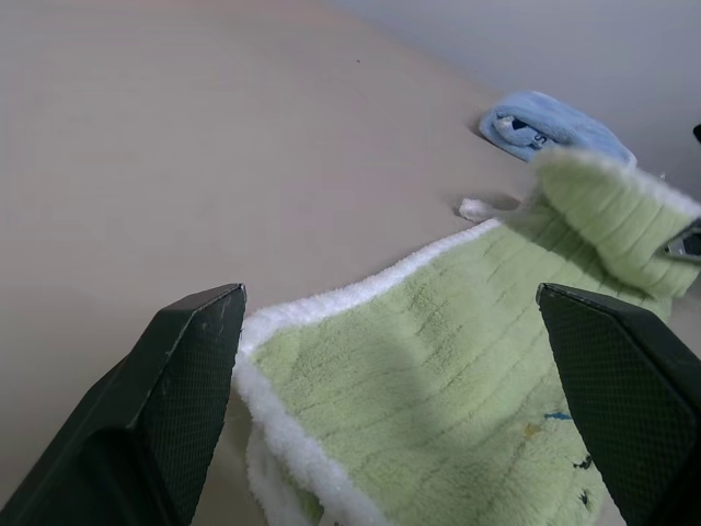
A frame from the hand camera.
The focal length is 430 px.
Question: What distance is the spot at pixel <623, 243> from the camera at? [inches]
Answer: Close to 10.1 inches.

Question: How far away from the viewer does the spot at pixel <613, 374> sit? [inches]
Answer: I'd estimate 2.9 inches.

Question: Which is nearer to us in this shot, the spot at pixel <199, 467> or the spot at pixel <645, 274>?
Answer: The spot at pixel <199, 467> sits closer.

